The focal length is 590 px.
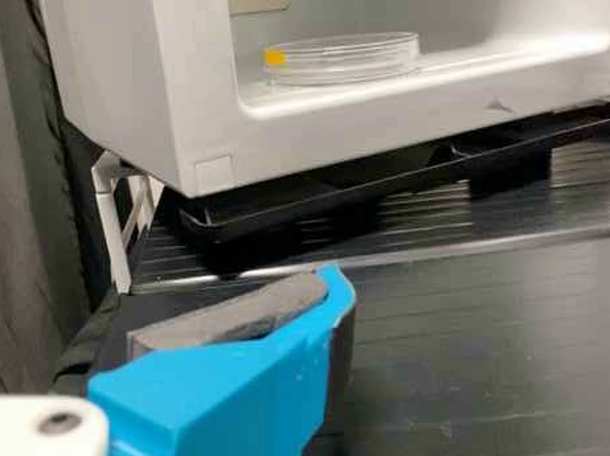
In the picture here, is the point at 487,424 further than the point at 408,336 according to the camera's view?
No

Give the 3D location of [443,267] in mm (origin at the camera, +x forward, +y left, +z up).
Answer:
(273, -62, -18)

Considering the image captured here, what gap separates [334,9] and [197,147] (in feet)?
1.301

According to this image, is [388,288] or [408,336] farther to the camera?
[388,288]

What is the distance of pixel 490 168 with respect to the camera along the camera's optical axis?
14.10 inches

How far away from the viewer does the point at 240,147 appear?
0.283 metres

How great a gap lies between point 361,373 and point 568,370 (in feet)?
0.210

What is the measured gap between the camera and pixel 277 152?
0.295 metres

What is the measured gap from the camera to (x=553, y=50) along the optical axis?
40.0 cm

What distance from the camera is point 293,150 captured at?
300mm

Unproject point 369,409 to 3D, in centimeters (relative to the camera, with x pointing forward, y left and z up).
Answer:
(18.7, -2.0, -5.5)

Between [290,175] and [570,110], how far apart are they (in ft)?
0.687

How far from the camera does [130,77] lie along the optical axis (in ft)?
0.961

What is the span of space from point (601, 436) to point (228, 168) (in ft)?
0.597

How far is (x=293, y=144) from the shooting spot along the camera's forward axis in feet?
0.980

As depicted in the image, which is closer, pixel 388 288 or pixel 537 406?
pixel 537 406

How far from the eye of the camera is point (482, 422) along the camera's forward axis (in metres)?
0.179

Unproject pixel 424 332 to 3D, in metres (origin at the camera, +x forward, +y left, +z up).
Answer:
(0.224, -0.043, -0.038)

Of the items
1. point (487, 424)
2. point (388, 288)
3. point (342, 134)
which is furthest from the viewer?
point (342, 134)

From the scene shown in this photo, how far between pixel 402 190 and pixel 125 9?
171mm

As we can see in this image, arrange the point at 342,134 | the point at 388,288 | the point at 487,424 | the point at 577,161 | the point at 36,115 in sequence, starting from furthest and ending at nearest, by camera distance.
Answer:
the point at 36,115 → the point at 577,161 → the point at 342,134 → the point at 388,288 → the point at 487,424

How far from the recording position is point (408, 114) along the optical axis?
0.332 meters

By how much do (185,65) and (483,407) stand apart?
0.178 m
